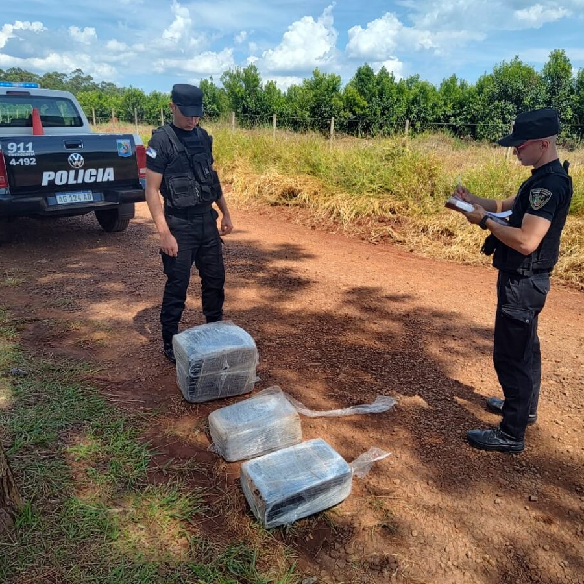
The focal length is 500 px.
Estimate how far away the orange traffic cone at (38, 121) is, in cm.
663.3
